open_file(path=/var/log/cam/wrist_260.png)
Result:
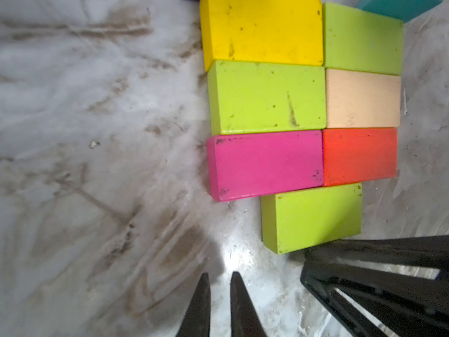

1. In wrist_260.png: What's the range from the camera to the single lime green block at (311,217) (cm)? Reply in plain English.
By my estimate, the single lime green block at (311,217) is 10.2 cm from the camera.
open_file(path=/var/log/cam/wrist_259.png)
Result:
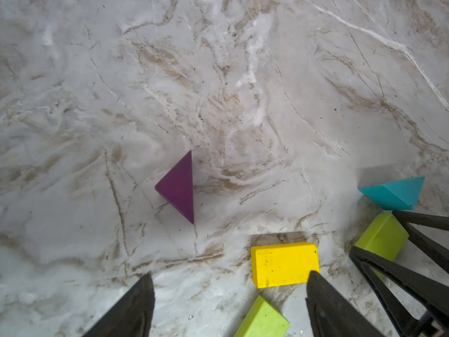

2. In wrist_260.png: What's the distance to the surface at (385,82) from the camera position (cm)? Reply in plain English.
The estimated depth of the surface at (385,82) from the camera is 11.6 cm.
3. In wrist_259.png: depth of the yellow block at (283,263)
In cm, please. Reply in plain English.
The depth of the yellow block at (283,263) is 16.3 cm.
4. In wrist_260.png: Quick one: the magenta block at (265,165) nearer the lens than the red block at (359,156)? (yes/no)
yes
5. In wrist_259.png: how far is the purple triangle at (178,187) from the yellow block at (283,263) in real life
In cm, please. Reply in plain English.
A string stretched from the yellow block at (283,263) to the purple triangle at (178,187) would measure 11.1 cm.
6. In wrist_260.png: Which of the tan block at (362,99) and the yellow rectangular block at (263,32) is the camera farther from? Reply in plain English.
Of the tan block at (362,99) and the yellow rectangular block at (263,32), the more remote from the camera is the tan block.
